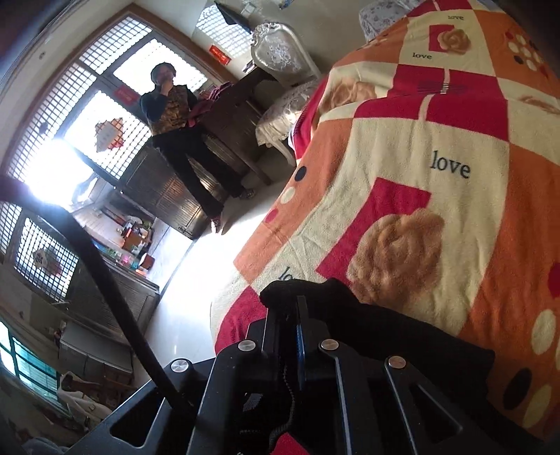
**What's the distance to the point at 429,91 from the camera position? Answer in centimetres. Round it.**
It's roughly 28 centimetres from the lens.

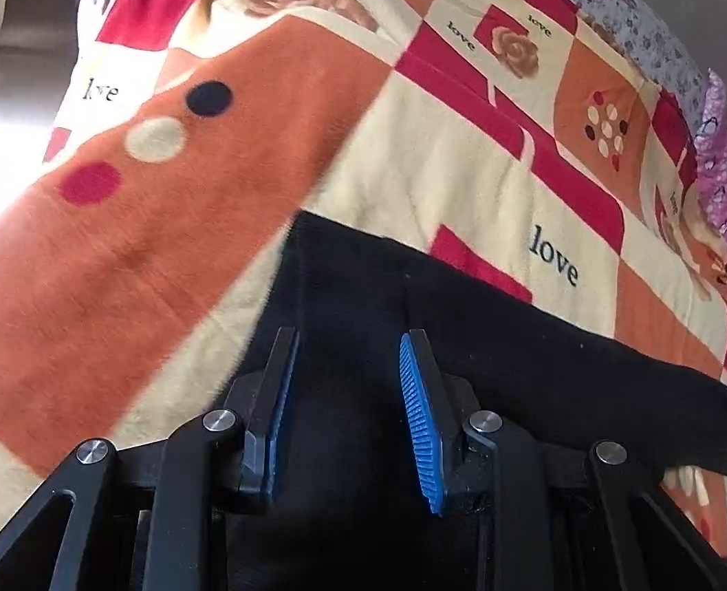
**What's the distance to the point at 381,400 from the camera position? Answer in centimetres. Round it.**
It's roughly 18 centimetres from the lens.

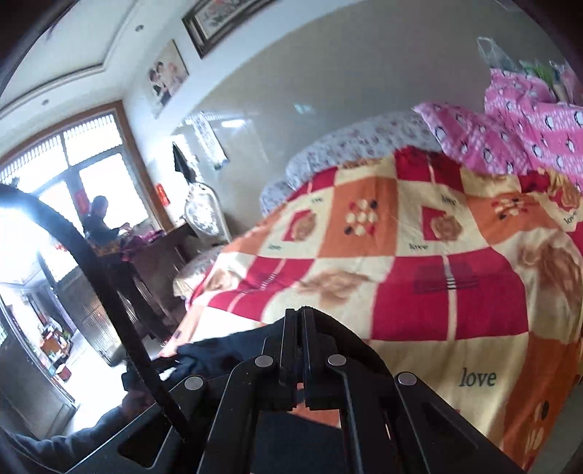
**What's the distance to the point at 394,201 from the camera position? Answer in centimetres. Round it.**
It's roughly 69 centimetres from the lens.

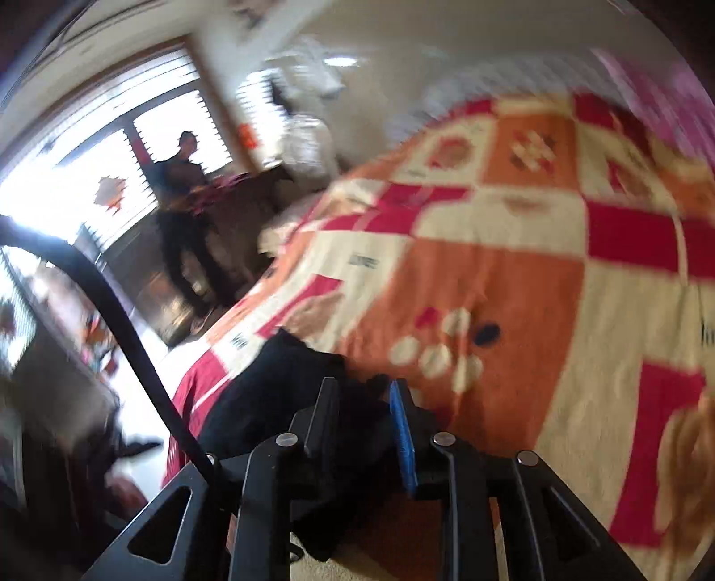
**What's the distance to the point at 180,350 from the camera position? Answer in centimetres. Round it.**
It's roughly 201 centimetres from the lens.

